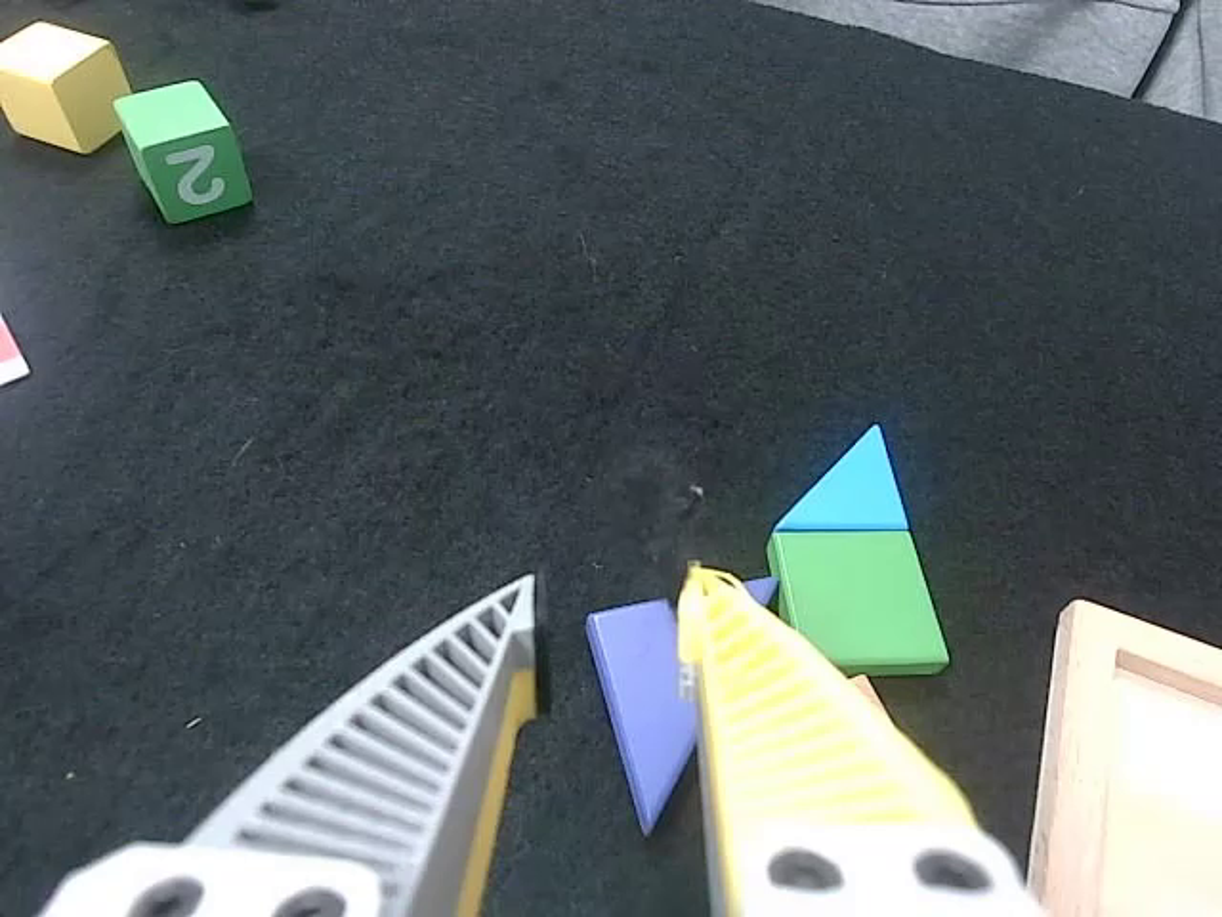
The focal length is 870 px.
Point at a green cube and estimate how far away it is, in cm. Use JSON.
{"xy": [180, 149], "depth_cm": 25.5}
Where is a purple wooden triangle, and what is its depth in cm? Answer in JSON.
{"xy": [642, 698], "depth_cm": 18.1}
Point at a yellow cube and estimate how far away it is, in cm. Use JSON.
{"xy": [63, 83], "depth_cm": 26.7}
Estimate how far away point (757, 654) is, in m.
0.112
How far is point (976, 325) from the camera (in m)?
0.264
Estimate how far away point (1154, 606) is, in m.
0.211
